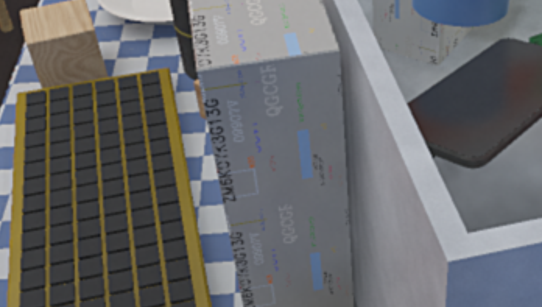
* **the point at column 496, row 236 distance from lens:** 30.8 centimeters
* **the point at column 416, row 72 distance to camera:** 75.6 centimeters
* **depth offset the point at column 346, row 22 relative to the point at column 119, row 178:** -24.3 centimeters
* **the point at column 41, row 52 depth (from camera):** 75.4 centimeters
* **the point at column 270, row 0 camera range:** 45.6 centimeters
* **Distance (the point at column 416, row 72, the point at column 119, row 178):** 27.3 centimeters
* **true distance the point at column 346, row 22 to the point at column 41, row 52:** 40.0 centimeters
